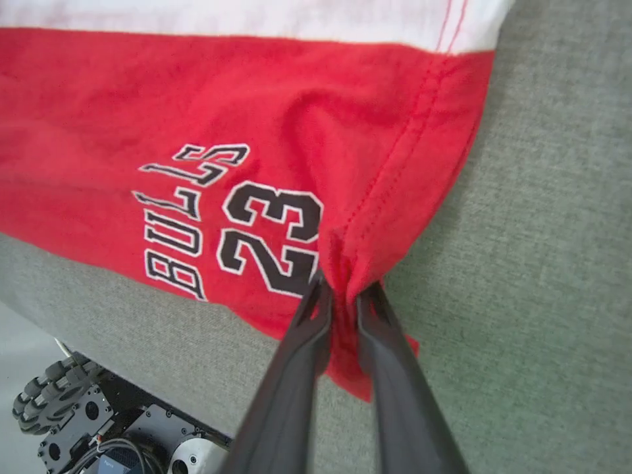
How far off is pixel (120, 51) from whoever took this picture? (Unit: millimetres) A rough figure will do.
Roughly 164 mm.
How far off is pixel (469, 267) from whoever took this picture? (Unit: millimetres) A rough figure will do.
Roughly 109 mm.
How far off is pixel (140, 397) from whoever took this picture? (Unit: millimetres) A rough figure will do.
Roughly 420 mm.
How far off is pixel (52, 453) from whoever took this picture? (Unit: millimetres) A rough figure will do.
Roughly 436 mm.
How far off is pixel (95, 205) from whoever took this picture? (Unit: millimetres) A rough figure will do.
Roughly 168 mm.
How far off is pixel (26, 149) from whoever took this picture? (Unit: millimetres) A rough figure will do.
Roughly 181 mm.
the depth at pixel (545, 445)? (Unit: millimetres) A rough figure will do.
Roughly 100 mm.
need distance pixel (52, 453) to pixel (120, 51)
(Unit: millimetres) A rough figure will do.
Roughly 542 mm.
